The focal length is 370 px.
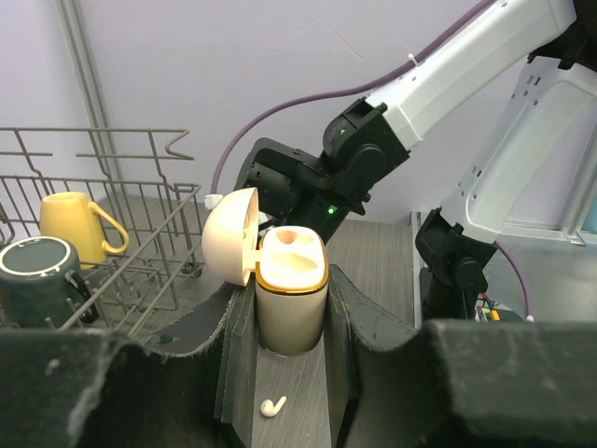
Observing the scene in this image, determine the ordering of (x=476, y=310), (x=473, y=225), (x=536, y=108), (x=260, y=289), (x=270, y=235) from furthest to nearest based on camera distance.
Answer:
(x=476, y=310), (x=473, y=225), (x=536, y=108), (x=270, y=235), (x=260, y=289)

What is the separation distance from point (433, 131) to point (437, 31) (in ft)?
0.57

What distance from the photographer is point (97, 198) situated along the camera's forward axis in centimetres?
87.9

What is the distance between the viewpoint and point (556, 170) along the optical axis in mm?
681

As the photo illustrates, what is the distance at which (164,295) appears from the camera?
0.56 meters

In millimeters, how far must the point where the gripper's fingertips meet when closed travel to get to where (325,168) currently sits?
233

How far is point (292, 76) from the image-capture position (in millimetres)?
708

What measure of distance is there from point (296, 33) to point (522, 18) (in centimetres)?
45.1

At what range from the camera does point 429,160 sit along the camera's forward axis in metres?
0.73

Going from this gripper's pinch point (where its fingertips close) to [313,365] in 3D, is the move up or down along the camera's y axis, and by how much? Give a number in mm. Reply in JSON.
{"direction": "down", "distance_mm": 151}

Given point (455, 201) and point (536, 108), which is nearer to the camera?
point (536, 108)

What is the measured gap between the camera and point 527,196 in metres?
0.71

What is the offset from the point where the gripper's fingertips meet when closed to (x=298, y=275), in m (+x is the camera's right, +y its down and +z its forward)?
(0.003, -0.004, -0.041)

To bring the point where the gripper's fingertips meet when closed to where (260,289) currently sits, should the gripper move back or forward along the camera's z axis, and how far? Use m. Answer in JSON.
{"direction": "back", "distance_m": 0.043}

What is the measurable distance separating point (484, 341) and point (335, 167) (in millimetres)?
325

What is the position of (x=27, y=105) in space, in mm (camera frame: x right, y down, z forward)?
(-521, -230, 693)

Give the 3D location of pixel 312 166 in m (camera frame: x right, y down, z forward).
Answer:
(0.013, -0.058, 0.358)

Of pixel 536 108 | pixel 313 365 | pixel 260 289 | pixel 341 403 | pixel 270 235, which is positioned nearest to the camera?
pixel 341 403

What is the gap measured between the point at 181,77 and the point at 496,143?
0.63 metres

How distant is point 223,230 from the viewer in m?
0.10

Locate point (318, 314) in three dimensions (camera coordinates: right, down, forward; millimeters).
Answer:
(6, 26, 110)

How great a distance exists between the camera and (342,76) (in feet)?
2.26

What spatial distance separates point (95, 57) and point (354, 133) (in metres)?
0.72

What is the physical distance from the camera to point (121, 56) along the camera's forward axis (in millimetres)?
771

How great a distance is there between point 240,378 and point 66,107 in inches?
35.06

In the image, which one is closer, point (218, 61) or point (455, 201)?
point (455, 201)
